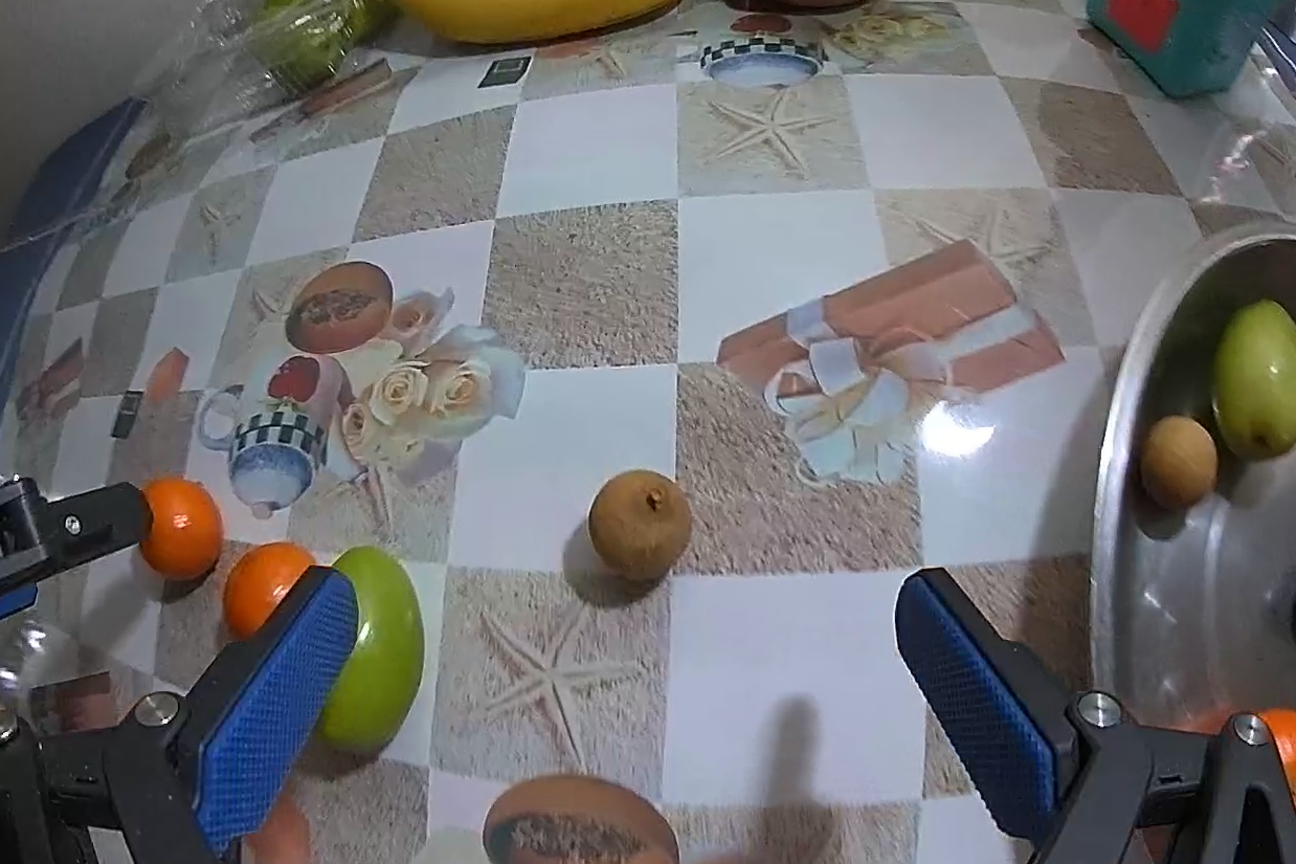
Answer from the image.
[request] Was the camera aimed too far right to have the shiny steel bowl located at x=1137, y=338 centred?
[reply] no
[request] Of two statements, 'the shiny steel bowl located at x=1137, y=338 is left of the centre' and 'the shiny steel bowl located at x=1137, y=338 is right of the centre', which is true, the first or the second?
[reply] the second
